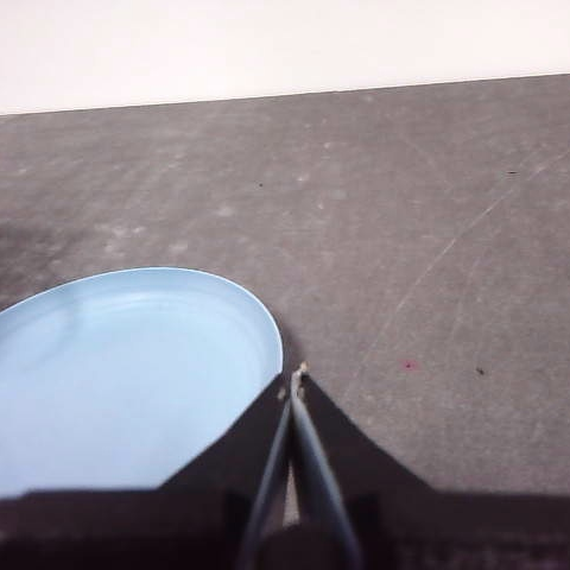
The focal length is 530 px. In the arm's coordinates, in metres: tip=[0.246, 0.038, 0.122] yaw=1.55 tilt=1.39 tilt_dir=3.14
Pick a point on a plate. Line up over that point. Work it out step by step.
Plate: at (107, 379)
Going straight down, the gripper lands: below the image
Offset right in the image ≈ -0.116 m
Offset up in the image ≈ 0.134 m
Image right, in the arm's axes = (cos(yaw), sin(yaw)) = (cos(1.55), sin(1.55)) = (0.021, 1.000)
Image up, in the arm's axes = (-sin(yaw), cos(yaw)) = (-1.000, 0.021)
Move = offset right × image right + offset up × image up = -0.116 × (0.021, 1.000) + 0.134 × (-1.000, 0.021) = (-0.136, -0.113) m
Goal = tip + move = (0.246, 0.038) + (-0.136, -0.113) = (0.110, -0.075) m
Distance to move = √((-0.136)² + (-0.113)²) = 0.177 m
Lined up to begin with (within 0.02 m)? 0.177 ≥ 0.02, so no
